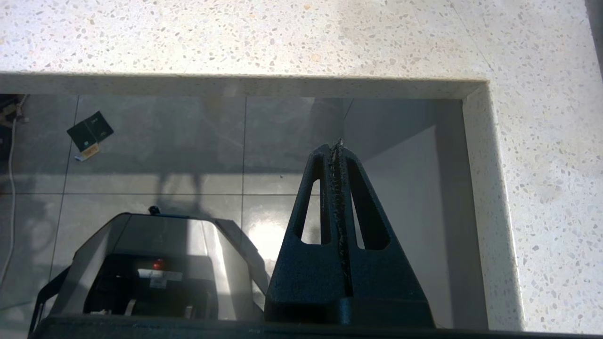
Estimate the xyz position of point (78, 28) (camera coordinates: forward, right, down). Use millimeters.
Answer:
(232, -172, -108)

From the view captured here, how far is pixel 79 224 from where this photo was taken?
100.1 centimetres

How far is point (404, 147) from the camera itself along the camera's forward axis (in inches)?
18.61

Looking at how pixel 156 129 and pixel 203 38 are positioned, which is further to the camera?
pixel 156 129

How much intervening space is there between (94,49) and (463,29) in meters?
0.290

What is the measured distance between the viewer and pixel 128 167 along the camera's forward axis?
1044 millimetres

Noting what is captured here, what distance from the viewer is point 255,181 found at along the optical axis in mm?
1053

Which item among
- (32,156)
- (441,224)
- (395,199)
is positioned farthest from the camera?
(32,156)

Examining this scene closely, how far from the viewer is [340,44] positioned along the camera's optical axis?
0.238 meters

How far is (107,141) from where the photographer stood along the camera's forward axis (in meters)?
1.062

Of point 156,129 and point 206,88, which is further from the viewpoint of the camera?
point 156,129

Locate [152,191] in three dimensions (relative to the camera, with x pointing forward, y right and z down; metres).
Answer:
(1.029, -0.510, 0.074)

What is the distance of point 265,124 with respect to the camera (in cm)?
110.2

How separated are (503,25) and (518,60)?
0.033m

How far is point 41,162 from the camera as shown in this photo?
1.041 metres

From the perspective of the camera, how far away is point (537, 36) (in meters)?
0.251

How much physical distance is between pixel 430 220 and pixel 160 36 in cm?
35.9

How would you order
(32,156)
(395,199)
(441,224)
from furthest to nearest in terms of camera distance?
(32,156) → (395,199) → (441,224)

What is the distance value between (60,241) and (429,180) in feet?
3.784

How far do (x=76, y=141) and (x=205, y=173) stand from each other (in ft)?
1.536

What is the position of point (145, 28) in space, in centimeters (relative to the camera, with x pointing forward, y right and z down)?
(23.4, -12.2, -10.8)

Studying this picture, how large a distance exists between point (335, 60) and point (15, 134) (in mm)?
1321

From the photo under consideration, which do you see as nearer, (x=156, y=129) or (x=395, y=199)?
(x=395, y=199)
